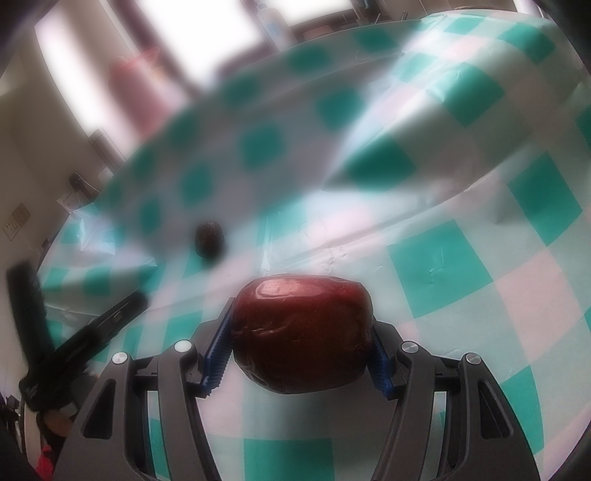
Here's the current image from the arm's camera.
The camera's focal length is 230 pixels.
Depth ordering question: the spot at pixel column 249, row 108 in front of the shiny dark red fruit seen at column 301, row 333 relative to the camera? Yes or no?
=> No
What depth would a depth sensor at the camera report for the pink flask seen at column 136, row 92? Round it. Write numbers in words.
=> Forty centimetres
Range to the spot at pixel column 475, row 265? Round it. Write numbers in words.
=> Eleven centimetres
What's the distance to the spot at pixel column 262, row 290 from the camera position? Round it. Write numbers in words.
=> Nine centimetres
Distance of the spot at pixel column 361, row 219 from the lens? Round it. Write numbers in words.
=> Eighteen centimetres
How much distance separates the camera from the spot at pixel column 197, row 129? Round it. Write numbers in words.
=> Thirty centimetres
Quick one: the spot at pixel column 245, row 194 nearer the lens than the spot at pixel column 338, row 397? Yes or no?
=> No
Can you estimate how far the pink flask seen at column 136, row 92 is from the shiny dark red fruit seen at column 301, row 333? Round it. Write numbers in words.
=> Seventy-one centimetres
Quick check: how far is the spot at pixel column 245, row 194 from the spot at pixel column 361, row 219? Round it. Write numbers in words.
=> Fifteen centimetres
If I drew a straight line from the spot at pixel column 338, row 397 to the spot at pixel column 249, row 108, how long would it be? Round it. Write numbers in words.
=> Thirty-three centimetres
